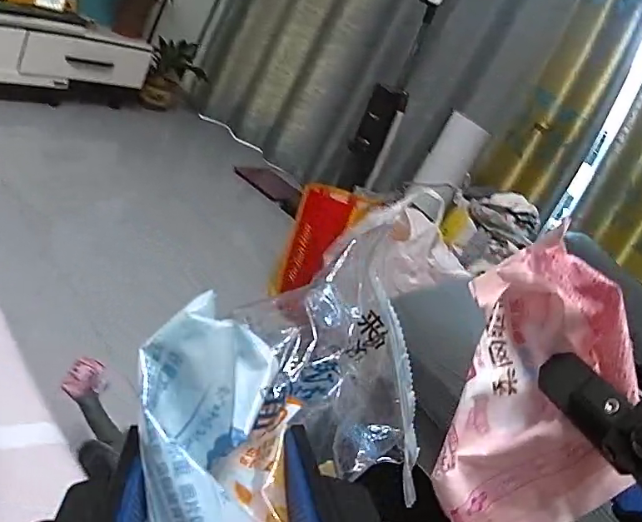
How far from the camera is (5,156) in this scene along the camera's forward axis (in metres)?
1.335

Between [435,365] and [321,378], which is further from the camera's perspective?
[435,365]

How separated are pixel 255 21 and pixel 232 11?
0.462 ft

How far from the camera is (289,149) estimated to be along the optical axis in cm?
247.3

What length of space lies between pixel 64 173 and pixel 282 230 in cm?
78.7

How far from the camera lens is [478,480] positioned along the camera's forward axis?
16.6 cm

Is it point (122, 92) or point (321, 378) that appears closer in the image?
point (321, 378)

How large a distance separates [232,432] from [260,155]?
99.55 inches

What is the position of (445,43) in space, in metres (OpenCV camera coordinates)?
(0.546, -0.891, 1.943)

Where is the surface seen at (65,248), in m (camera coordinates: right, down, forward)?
(-0.598, -0.039, 1.102)

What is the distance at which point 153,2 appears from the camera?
2.101 meters

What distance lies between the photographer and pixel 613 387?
0.452 ft

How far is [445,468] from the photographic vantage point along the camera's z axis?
169 mm

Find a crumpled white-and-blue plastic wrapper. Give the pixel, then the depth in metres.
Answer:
(213, 436), 0.105 metres

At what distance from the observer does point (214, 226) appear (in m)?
1.603

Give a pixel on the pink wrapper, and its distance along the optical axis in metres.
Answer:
(525, 428), 0.162 metres

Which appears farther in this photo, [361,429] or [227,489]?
[361,429]

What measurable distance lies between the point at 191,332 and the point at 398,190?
2014 millimetres

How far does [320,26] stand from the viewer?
231.1cm
